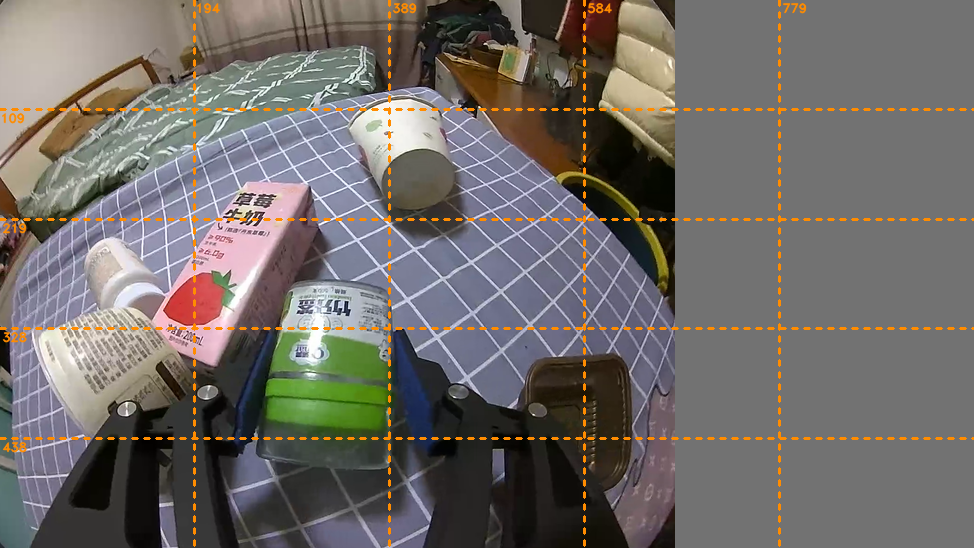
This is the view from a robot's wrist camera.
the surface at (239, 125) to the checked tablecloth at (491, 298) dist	86.3 centimeters
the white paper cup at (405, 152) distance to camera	16.1 centimeters
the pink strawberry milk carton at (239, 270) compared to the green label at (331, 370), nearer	the green label
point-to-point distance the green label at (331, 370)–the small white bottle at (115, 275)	14.3 centimeters
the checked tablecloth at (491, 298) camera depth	15.0 centimeters
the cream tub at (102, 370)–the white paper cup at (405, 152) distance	18.8 centimeters
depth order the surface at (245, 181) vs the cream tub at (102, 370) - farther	the surface at (245, 181)
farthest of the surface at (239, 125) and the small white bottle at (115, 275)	the surface at (239, 125)
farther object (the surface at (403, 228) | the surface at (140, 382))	the surface at (403, 228)
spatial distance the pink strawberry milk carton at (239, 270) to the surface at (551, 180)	28.9 centimeters
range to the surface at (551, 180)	21.0 centimeters
